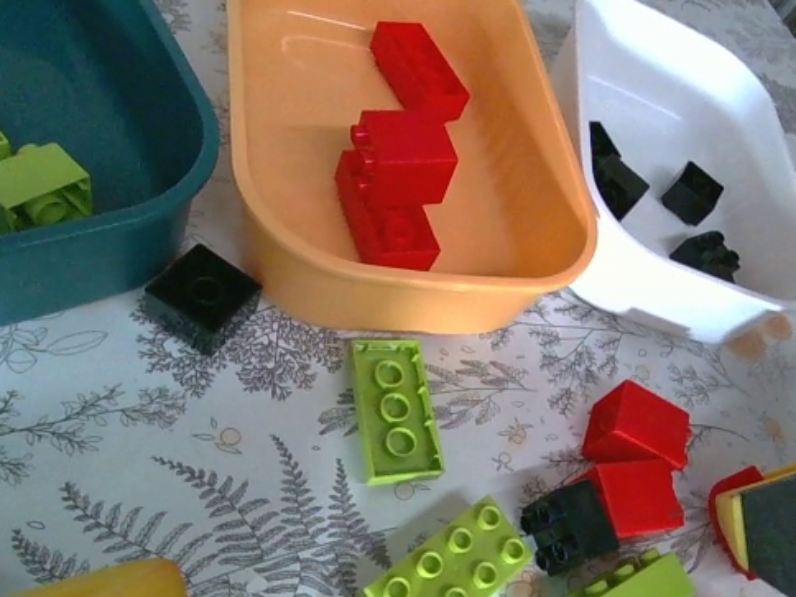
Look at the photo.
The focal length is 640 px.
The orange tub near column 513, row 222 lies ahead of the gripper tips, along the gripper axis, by 11.2 in.
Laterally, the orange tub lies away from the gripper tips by 0.4 in to the right.
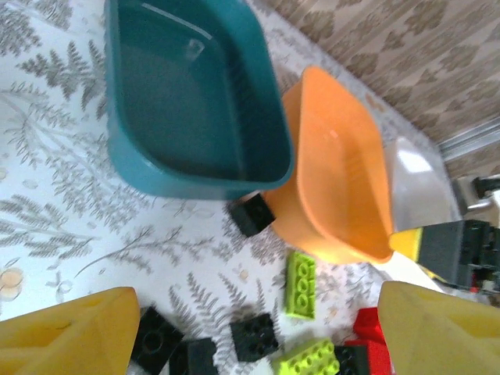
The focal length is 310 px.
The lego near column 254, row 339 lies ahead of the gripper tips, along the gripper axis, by 3.8 in.
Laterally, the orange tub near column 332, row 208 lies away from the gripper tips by 4.1 in to the right.
